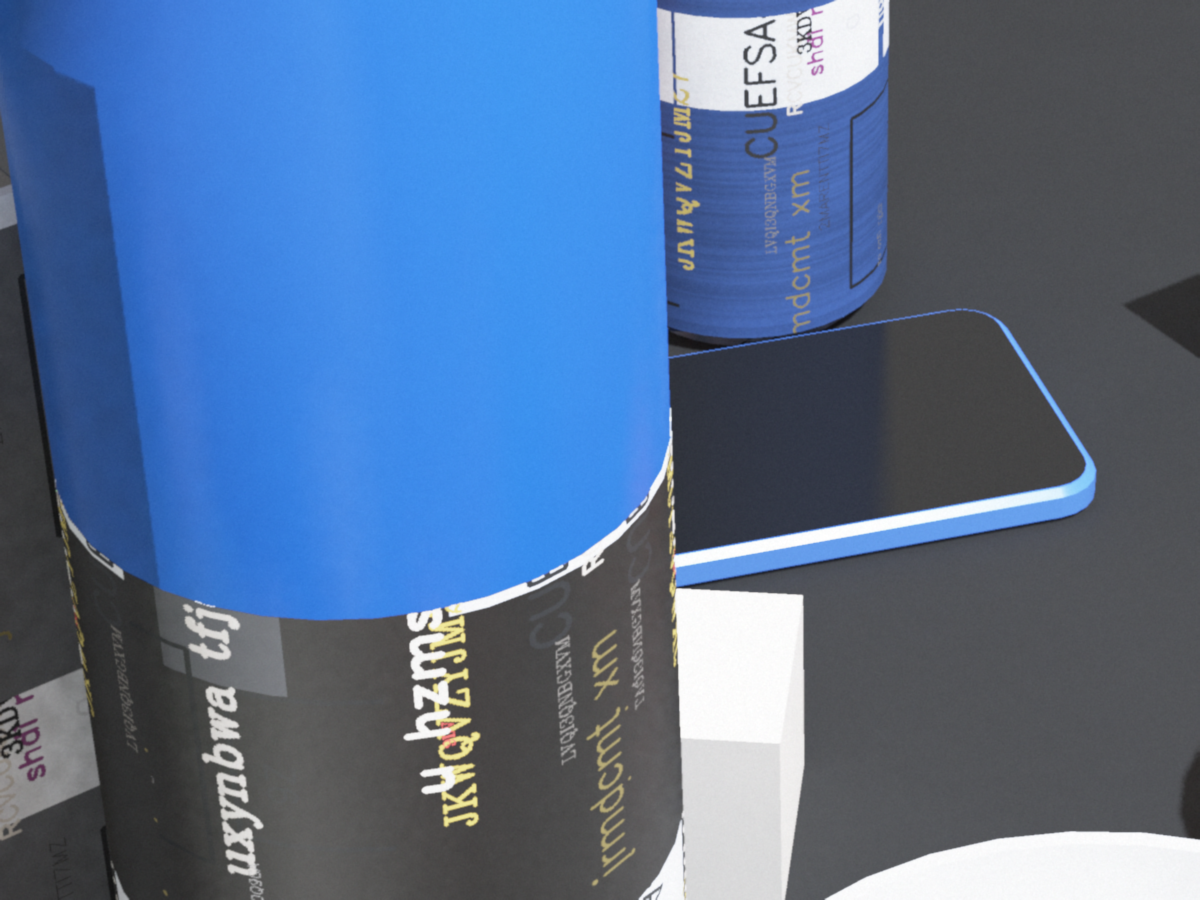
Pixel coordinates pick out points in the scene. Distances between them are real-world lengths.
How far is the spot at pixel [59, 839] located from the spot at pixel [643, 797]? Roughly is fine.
Around 0.10 m.
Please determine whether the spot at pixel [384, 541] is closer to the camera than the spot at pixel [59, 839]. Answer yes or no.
Yes.
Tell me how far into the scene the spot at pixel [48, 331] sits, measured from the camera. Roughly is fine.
Around 0.49 m.
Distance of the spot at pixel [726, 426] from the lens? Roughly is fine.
Around 0.78 m.
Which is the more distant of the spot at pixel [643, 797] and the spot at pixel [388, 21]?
The spot at pixel [643, 797].
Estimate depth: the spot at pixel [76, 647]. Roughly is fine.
Around 0.55 m.
